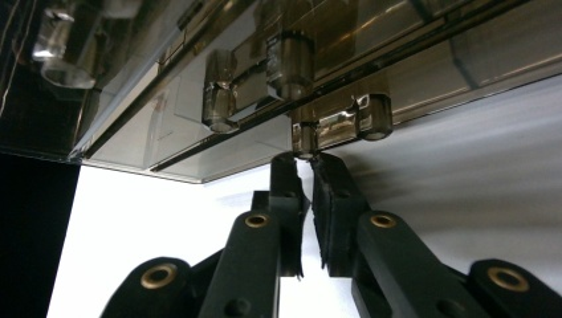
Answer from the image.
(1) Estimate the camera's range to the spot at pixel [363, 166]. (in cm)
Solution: 10.3
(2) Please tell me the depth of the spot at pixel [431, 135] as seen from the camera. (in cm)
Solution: 8.8
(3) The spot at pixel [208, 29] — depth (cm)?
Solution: 5.8
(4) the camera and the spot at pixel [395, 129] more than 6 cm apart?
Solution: yes
